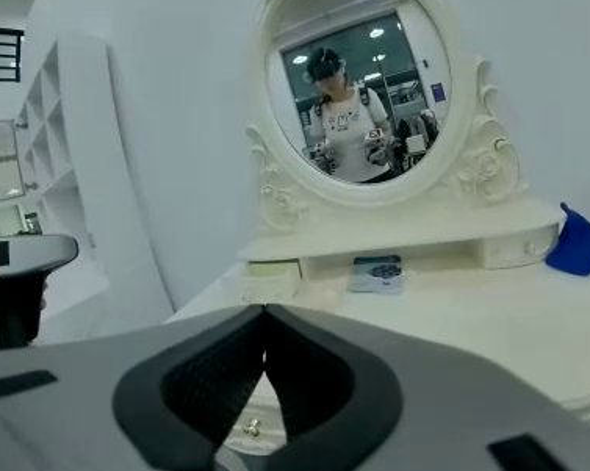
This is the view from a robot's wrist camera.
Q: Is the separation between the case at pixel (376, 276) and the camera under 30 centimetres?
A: No
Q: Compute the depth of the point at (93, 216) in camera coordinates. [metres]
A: 0.752 metres
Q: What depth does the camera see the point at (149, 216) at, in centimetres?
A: 94.6 centimetres
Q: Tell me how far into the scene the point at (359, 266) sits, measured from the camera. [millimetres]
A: 590 millimetres
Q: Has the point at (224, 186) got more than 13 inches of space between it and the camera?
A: Yes
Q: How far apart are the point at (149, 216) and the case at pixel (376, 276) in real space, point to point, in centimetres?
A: 94.0 centimetres
